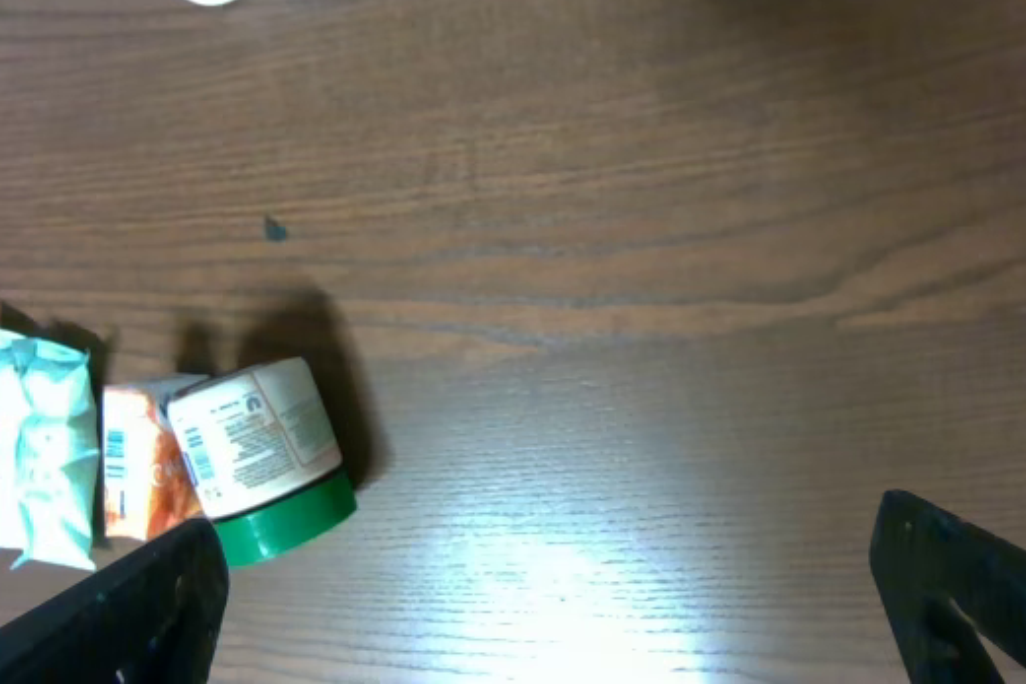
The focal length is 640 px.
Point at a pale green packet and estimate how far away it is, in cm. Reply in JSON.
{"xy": [32, 450], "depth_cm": 34.5}
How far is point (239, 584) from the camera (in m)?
0.358
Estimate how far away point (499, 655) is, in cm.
33.6
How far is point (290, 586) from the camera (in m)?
0.353
